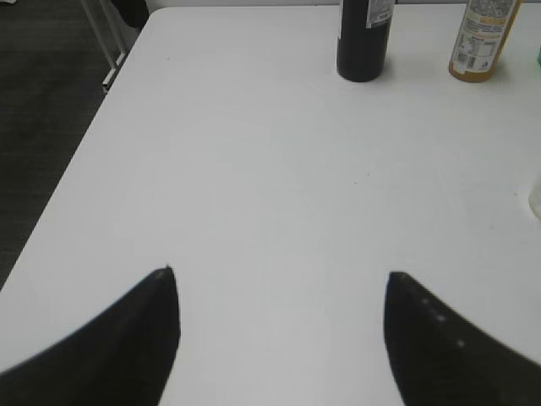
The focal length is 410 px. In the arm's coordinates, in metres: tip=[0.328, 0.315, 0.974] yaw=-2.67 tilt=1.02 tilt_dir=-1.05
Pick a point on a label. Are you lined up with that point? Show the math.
Label: pixel (382, 16)
Going straight down, the gripper lands: below the picture
Gap right in the picture ≈ 0.106 m
Gap up in the picture ≈ 0.384 m
Picture right, in the arm's axes = (cos(yaw), sin(yaw)) = (cos(-2.67), sin(-2.67)) = (-0.891, -0.454)
Picture up, in the arm's axes = (-sin(yaw), cos(yaw)) = (0.454, -0.891)
Move = gap right × picture right + gap up × picture up = 0.106 × (-0.891, -0.454) + 0.384 × (0.454, -0.891) = (0.080, -0.390) m
Target = tip + move = (0.328, 0.315) + (0.080, -0.390) = (0.408, -0.075) m
Distance to move = √(0.080² + (-0.390)²) = 0.398 m
Lined up (within 0.02 m)? 0.398 ≥ 0.02, so no
